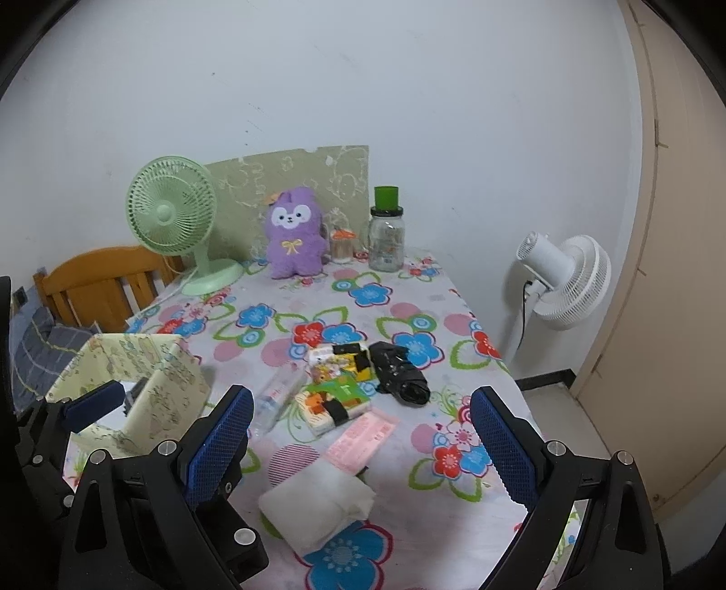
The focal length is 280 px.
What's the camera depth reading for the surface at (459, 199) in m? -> About 0.676 meters.
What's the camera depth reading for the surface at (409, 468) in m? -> About 0.245 meters.
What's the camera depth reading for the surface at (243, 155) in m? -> About 0.578 meters.
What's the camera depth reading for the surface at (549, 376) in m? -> About 1.132 meters.
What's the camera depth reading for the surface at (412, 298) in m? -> About 0.522 meters.
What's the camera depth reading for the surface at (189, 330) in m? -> About 0.453 meters.
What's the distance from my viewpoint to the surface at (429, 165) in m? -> About 0.628 meters.
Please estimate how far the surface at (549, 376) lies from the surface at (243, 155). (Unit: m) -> About 1.522 meters.
